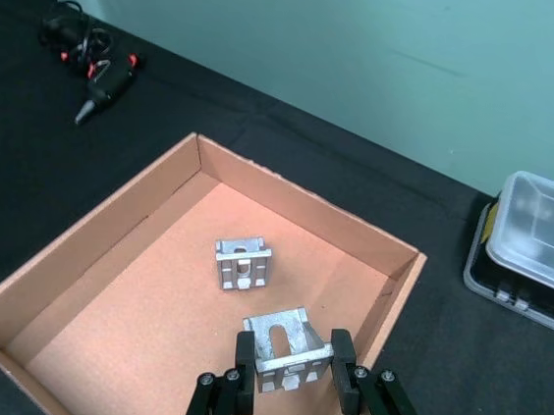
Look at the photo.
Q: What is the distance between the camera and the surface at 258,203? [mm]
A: 323 millimeters
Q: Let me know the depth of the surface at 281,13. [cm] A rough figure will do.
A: 66 centimeters
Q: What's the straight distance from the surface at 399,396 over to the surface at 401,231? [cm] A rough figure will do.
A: 21 centimeters
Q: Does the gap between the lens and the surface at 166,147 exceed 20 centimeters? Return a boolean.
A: True
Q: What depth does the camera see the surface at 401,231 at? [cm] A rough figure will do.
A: 32 centimeters
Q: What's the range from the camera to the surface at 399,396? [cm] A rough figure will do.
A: 13 centimeters
